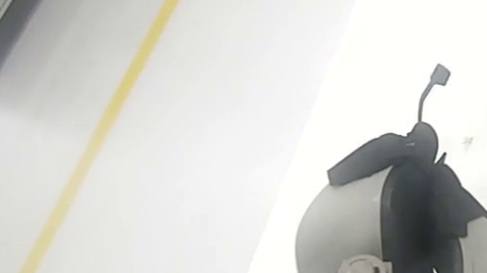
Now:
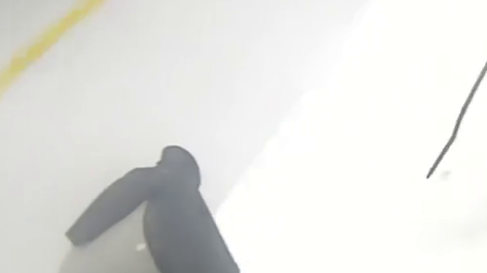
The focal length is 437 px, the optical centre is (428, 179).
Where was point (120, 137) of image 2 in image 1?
[201, 163]
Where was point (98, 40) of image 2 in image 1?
[162, 80]
